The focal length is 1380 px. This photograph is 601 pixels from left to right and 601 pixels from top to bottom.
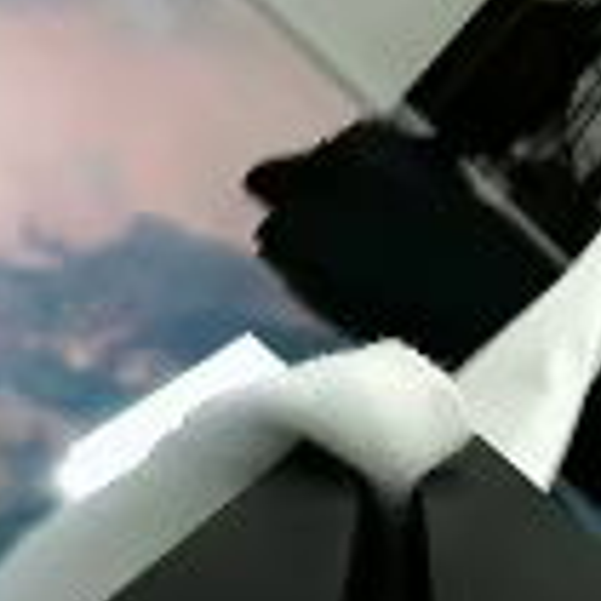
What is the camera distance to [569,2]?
283.4 cm

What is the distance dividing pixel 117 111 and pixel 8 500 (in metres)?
0.38

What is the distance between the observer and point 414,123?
129.3 centimetres

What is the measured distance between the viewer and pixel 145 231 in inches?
35.72

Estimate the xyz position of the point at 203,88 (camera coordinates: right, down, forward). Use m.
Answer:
(-0.077, -0.168, 1.087)

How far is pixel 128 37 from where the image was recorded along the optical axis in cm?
106.9

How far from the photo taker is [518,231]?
1.02 meters

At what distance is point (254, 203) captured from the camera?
1014mm

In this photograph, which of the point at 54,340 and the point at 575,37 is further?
the point at 575,37

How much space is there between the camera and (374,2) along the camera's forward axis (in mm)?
2636

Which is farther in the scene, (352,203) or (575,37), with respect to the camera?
(575,37)

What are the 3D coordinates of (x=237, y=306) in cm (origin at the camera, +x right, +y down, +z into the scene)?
(-4.1, 0.4, 91.4)

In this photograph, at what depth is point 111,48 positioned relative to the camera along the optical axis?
3.422 feet

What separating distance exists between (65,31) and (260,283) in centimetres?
24.8

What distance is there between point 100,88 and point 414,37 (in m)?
1.82

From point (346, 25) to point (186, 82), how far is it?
5.364 feet

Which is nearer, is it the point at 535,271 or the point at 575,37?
the point at 535,271

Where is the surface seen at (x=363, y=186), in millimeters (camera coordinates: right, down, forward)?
(45, -82, 983)

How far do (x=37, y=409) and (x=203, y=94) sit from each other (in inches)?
16.15

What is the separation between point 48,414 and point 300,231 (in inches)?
11.34

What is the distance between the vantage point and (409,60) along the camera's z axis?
2782 mm
